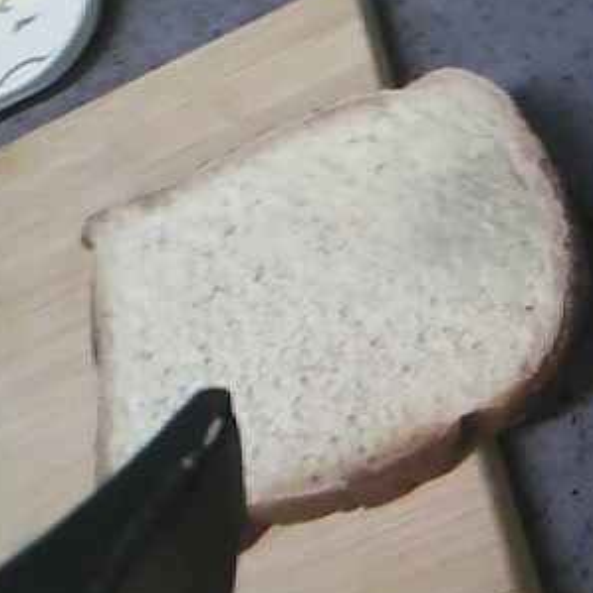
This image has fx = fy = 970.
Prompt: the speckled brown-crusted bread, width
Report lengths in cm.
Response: 13.7 centimeters

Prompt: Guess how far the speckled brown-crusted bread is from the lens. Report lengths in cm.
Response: 25.5 centimeters

